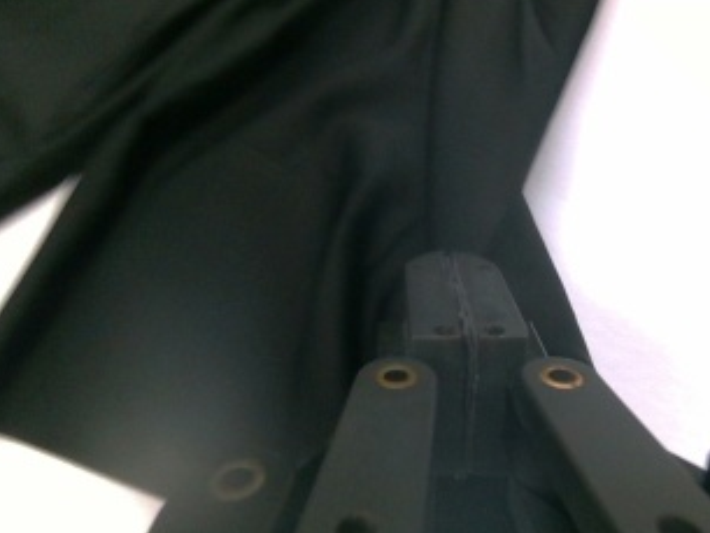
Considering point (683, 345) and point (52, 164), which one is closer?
point (683, 345)

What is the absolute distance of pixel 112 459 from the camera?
0.385 ft

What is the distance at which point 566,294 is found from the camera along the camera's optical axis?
135 millimetres

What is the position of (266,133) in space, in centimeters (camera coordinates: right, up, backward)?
(-2.9, 4.4, -17.3)

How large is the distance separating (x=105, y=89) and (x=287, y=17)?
71 millimetres

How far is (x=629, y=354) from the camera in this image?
5.25 inches

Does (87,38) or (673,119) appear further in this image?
(87,38)

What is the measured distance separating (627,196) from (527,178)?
33 mm

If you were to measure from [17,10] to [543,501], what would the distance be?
0.858ft

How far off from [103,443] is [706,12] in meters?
0.249

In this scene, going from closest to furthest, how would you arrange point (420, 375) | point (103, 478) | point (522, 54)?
point (420, 375), point (103, 478), point (522, 54)

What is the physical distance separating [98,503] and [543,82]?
0.580 ft

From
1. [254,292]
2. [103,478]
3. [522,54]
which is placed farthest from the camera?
[522,54]

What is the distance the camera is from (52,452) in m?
0.121

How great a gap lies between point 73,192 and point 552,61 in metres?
0.166

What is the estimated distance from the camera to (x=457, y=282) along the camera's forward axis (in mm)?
94

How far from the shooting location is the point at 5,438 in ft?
0.425

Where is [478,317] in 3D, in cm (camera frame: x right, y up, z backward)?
(2.0, -0.8, -8.2)

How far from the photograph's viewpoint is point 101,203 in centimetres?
16.1

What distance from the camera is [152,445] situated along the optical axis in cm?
11.7

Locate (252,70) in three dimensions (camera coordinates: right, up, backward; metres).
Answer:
(-0.036, 0.069, -0.183)

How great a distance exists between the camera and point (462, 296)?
0.291 ft

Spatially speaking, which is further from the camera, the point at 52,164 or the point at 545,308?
the point at 52,164
